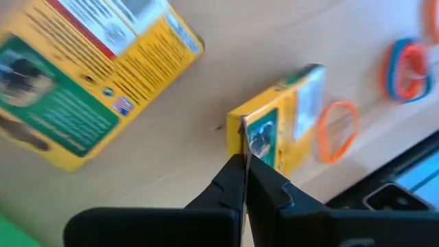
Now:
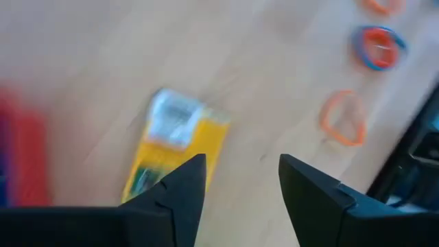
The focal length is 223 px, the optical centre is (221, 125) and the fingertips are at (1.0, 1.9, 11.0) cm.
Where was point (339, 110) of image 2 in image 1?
[332, 119]
